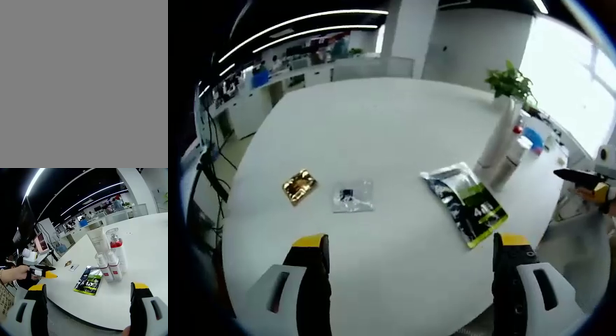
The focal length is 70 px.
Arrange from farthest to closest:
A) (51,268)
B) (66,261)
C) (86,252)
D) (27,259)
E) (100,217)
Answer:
1. (100,217)
2. (66,261)
3. (86,252)
4. (51,268)
5. (27,259)

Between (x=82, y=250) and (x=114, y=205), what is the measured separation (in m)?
3.977

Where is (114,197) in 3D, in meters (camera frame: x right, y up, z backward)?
(2.239, 4.206, -4.111)

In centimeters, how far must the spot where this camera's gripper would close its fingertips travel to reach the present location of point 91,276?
19.9

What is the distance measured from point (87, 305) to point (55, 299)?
0.183 m

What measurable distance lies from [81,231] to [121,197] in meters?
4.425

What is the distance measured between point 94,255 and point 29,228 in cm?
69.4

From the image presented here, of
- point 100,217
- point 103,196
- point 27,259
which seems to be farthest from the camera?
point 103,196

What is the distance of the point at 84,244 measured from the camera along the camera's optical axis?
0.796 m

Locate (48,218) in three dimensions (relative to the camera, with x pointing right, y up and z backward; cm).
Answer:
(-244.2, 225.1, -427.7)

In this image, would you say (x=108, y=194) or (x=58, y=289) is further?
(x=108, y=194)

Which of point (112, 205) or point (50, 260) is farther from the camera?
point (112, 205)

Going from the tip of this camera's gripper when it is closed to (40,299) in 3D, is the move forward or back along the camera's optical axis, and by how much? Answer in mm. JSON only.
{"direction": "back", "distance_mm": 68}

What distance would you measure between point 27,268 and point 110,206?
196.90 inches

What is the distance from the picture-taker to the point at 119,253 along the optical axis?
0.203 meters

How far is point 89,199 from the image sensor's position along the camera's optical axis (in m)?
4.637

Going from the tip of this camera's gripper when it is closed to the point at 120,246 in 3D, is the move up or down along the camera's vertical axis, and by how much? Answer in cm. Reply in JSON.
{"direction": "up", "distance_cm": 6.9}

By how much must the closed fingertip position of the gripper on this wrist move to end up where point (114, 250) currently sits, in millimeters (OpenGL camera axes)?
(65, 60, -61)

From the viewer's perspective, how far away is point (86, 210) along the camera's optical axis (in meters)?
5.441

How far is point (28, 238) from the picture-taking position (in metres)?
0.721

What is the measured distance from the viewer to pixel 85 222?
2.873 meters

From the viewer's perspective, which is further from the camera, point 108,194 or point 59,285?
point 108,194

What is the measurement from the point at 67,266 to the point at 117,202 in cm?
413.9

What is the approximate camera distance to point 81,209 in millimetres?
5380

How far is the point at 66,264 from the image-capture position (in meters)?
0.571

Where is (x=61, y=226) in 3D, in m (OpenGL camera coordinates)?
(-1.802, 2.027, -5.487)

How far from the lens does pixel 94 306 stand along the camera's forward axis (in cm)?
18.7
